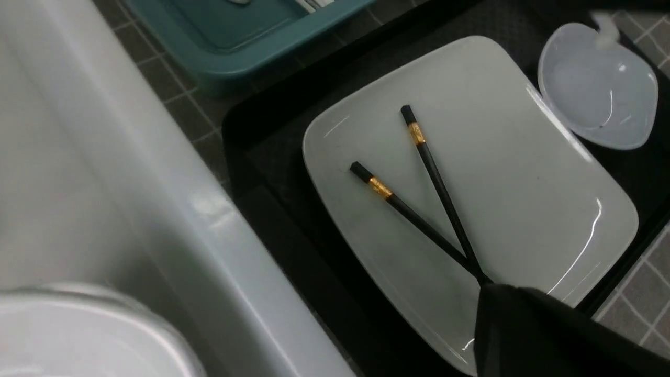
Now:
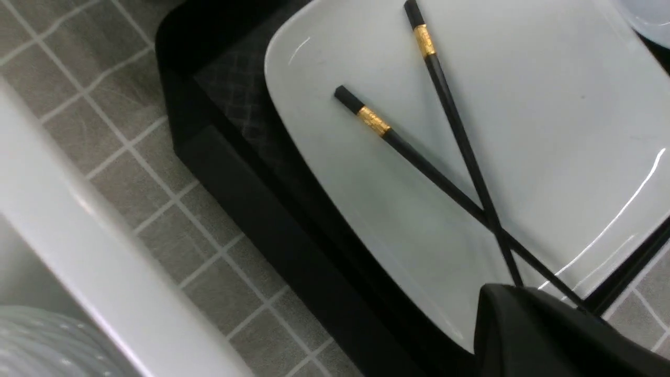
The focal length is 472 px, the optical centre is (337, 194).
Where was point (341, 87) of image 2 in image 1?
[356, 162]
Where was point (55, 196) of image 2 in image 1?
[211, 188]
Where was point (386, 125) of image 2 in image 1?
[389, 192]
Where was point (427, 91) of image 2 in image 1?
[419, 169]
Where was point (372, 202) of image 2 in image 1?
[380, 250]
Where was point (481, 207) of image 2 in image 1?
[465, 256]
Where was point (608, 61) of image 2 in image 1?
[554, 152]
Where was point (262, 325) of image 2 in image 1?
hidden
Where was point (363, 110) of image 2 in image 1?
[372, 180]
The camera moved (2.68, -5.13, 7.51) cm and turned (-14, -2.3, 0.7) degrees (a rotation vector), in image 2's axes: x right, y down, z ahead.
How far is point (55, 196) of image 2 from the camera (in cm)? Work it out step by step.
Same point in image 1: (211, 188)
Lens distortion: small
Corrected for the turn = (211, 188) rotated by (14, 2.3, -0.7) degrees = (227, 72)
Disparity in x = 227 - 55 = 172 px
Pixels from centre = 227 - 337 = -110 px
Depth = (focal length · move right - pixels from centre · move ahead) / disparity = (472 · 2.68 - (-110) · 7.51) / 172 = (1264.96 - (-826.1)) / 172 = 2091.06 / 172 = 12.2 cm
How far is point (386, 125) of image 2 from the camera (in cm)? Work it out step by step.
Same point in image 1: (389, 192)
Lens distortion: small
Corrected for the turn = (389, 192) rotated by (14, 2.3, -0.7) degrees = (410, 73)
Disparity in y = 73 - 125 = -52 px
Pixels from centre = 73 - 194 = -121 px
Depth = (focal length · move down - pixels from centre · move ahead) / disparity = (472 · (-5.13) - (-121) · 7.51) / (-52) = (-2421.36 - (-908.71)) / (-52) = -1512.65 / (-52) = 29.1 cm
